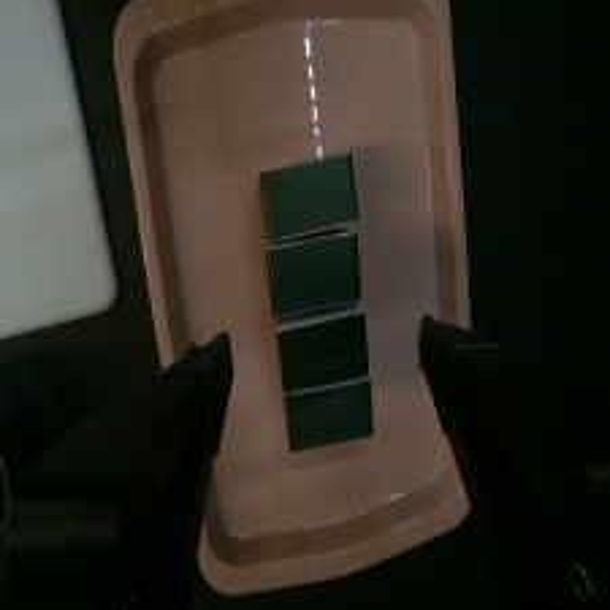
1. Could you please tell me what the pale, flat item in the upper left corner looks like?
A white board or tray with a rounded corner
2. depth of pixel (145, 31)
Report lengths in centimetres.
approximately 19.4 cm
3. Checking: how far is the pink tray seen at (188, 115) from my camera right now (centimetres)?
approximately 20.9 cm
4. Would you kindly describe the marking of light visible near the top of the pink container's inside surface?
A broken, dashed line of bright reflection
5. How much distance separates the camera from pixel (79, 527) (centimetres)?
approximately 7.0 cm
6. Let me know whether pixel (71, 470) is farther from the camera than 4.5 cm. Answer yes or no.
yes
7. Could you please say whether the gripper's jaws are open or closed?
Open
